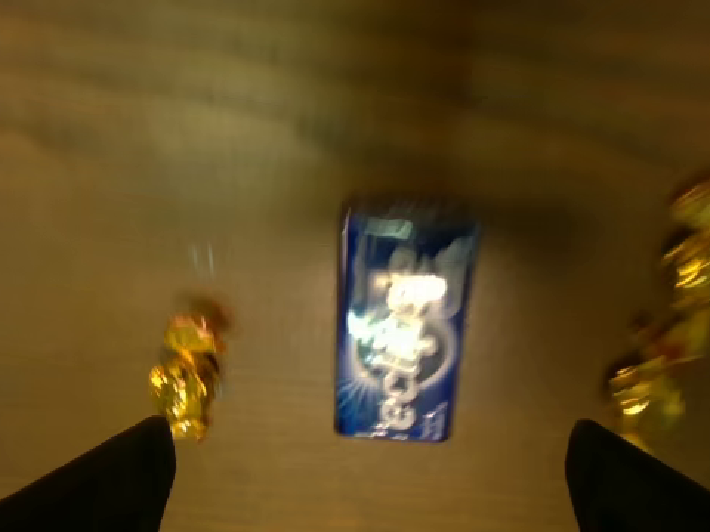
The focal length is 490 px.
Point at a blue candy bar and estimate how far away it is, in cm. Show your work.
Location: (407, 321)
Edges: (338, 314), (465, 325)
Apparent span = sqrt((465 - 338)^2 + (325 - 314)^2) = 127 px
Actual span: about 3.6 cm
Depth = focal length * actual span / apparent span = 490 * 3.6 / 127 = 13.9 cm
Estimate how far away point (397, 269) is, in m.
0.132
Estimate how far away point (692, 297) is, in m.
0.156
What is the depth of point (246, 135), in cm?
14.6
